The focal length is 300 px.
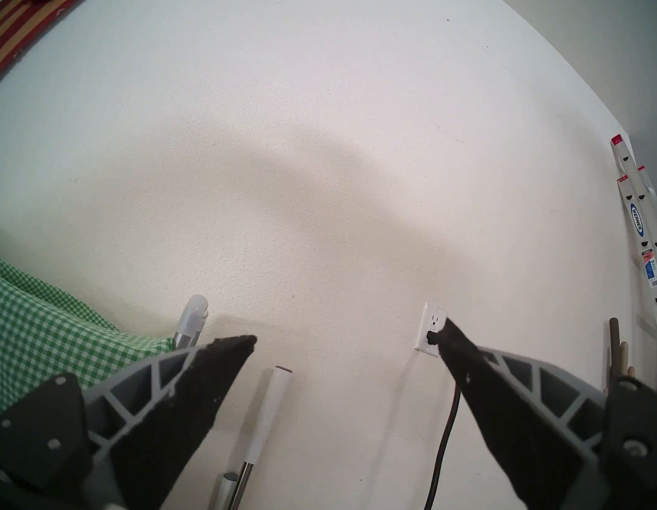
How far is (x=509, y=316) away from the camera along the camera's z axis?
0.767 metres

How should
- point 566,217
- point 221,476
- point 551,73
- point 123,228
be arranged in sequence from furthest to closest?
point 551,73
point 566,217
point 123,228
point 221,476

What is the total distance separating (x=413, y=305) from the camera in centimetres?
66.5

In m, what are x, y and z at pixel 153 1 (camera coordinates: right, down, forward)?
(-0.442, -0.632, 0.624)

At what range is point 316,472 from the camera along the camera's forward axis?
50.4 centimetres

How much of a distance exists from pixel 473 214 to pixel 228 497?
85.2 cm

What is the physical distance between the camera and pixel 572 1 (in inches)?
46.61

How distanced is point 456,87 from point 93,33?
104.8 centimetres

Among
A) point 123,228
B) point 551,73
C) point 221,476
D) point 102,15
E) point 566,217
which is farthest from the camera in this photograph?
point 551,73

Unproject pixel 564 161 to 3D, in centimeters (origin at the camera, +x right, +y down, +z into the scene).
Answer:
(99.4, -39.9, 111.6)

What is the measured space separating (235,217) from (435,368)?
21.07 inches

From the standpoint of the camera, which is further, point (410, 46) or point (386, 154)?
point (410, 46)

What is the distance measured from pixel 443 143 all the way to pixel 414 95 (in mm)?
168

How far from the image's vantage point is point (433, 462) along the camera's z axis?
586mm

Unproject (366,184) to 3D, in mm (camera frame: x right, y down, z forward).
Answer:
(87, -168, 704)

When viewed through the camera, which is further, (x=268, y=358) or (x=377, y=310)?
(x=377, y=310)

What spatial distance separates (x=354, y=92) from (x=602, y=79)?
195.7cm

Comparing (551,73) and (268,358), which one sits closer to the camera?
(268,358)

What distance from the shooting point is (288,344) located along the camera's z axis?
54.8 cm

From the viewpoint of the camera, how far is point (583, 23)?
1.262 meters

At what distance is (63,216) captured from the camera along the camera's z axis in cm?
46.3

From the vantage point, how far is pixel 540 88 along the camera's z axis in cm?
121.7

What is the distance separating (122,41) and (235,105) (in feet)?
1.012
